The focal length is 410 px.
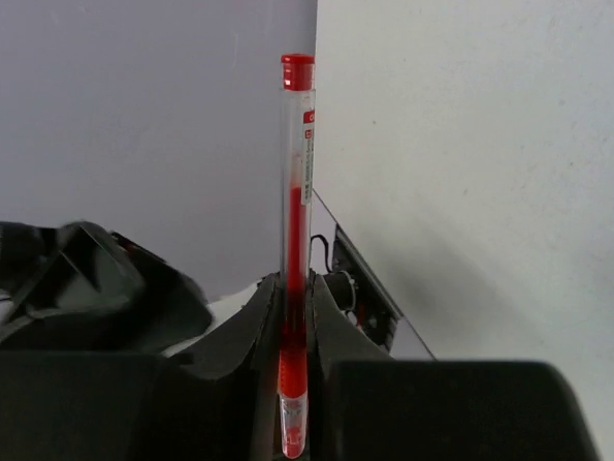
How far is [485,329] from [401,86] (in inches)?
10.90

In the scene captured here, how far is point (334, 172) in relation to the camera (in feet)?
2.299

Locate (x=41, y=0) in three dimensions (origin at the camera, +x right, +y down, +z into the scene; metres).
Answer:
(-0.385, -0.333, 0.593)

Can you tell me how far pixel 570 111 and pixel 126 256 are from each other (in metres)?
0.302

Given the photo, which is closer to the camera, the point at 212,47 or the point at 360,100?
the point at 360,100

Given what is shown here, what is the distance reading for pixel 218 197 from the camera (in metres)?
0.833

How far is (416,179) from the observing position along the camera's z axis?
45.8 centimetres

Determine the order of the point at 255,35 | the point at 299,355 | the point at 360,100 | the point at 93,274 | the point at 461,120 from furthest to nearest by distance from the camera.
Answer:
the point at 255,35 → the point at 360,100 → the point at 461,120 → the point at 93,274 → the point at 299,355

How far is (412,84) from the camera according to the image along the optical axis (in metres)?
0.440

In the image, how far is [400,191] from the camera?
1.624ft

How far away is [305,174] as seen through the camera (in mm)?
115

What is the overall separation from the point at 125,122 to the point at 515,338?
677 mm

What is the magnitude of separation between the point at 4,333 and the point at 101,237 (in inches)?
3.19

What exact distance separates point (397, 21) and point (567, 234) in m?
0.304

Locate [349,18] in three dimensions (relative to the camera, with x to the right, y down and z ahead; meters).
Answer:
(0.060, -0.298, 0.568)

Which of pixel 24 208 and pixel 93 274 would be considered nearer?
pixel 93 274

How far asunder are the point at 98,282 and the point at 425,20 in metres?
0.378

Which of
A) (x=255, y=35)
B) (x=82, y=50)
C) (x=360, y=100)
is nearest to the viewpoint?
(x=360, y=100)

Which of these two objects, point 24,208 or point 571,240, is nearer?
point 571,240

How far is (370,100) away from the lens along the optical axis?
539 mm

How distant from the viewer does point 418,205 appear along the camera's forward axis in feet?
1.510

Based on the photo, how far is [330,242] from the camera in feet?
2.472

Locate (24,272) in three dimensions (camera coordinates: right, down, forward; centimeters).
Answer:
(-22.3, 3.3, 31.9)
